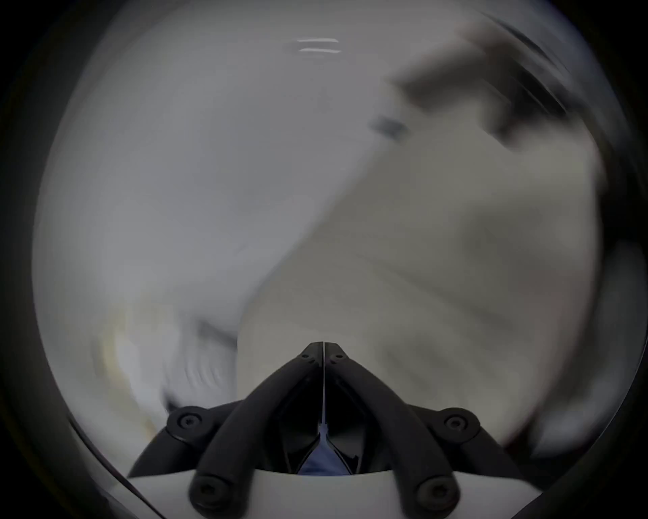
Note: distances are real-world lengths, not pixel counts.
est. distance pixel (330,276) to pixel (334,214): 250 mm
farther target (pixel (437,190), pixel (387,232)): Pixel (387,232)
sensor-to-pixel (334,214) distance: 661 mm
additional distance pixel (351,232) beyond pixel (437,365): 300 mm
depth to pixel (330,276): 521 mm
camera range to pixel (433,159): 351 mm
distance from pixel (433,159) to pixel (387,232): 207 mm
